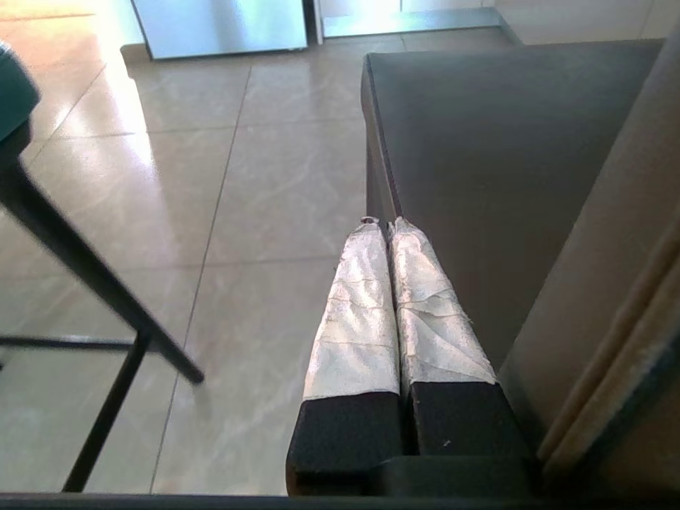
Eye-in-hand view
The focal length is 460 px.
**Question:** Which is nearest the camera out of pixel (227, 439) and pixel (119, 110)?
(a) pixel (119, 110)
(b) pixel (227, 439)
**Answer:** b

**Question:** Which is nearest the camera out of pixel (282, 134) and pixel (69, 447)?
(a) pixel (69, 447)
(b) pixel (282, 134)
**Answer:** a

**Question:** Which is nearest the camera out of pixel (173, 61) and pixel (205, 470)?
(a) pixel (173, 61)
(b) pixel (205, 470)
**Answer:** b

